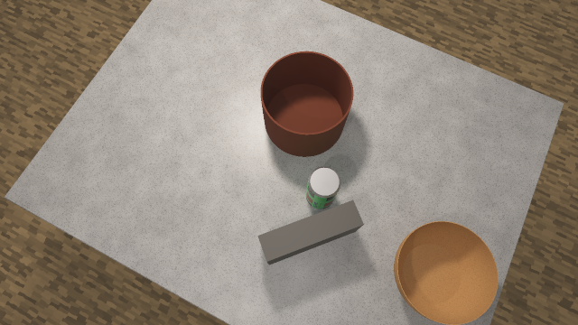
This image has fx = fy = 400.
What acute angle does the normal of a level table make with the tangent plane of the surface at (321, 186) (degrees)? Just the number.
90

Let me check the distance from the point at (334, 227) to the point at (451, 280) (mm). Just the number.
291

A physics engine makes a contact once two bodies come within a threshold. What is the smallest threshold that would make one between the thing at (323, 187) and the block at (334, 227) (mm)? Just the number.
19

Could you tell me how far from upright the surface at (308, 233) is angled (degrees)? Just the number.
90

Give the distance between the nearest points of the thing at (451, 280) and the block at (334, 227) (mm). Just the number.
85

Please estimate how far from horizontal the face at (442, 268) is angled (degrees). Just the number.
0

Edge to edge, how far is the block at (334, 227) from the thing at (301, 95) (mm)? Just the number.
144

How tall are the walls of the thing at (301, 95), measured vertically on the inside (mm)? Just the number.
137

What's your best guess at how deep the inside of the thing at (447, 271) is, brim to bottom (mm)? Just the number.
89

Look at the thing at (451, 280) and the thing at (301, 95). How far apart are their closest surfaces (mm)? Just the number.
257

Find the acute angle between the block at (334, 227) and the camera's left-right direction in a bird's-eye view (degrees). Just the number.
21

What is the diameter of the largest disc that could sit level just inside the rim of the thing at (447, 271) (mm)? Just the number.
192

